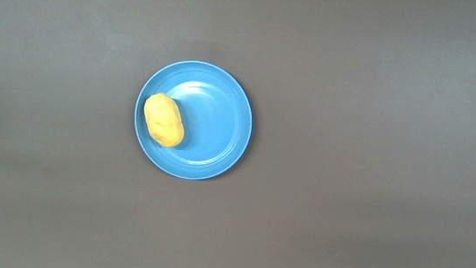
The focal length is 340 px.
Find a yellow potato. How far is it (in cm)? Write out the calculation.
Location: (162, 115)
Endpoints: (157, 93), (170, 146)
Span in pixels = sqrt((170 - 157)^2 + (146 - 93)^2) = 55 px
Physical span: about 8.9 cm
Distance from the camera = focal length * physical span / span in pixels = 340 * 8.9 / 55 = 55.0 cm
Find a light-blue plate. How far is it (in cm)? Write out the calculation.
Location: (213, 104)
Endpoints: (193, 61), (193, 179)
Span in pixels = 179 - 61 = 118 px
Physical span: about 20.1 cm
Distance from the camera = focal length * physical span / span in pixels = 340 * 20.1 / 118 = 57.9 cm
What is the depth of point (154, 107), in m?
0.537
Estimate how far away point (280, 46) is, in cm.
57.4
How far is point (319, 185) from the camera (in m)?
0.613
